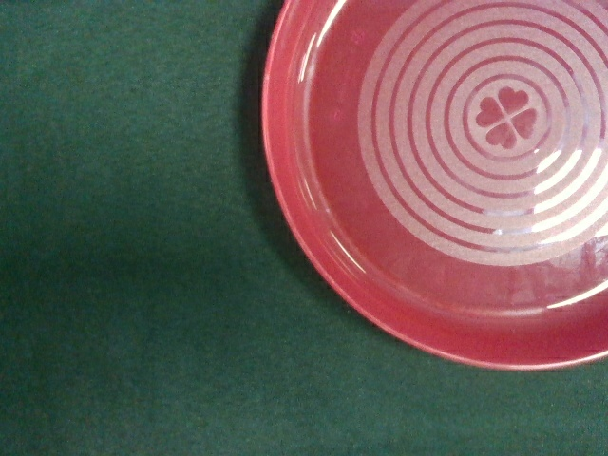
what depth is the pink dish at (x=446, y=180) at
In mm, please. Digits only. 222
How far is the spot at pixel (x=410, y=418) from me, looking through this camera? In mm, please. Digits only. 228
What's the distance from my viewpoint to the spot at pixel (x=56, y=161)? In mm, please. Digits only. 230
